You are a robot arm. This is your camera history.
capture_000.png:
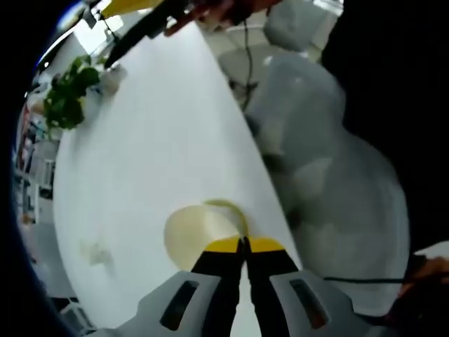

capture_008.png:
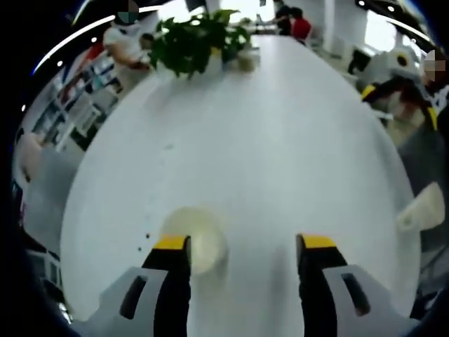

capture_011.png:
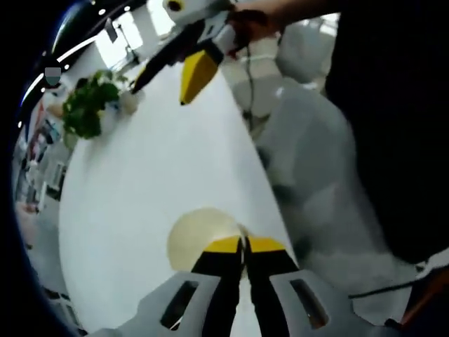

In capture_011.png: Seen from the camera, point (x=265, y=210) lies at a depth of 26 centimeters.
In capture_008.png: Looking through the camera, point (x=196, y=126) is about 34 centimeters away.
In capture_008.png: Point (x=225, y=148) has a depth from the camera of 29 centimeters.
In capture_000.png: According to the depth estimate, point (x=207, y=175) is 26 centimeters from the camera.
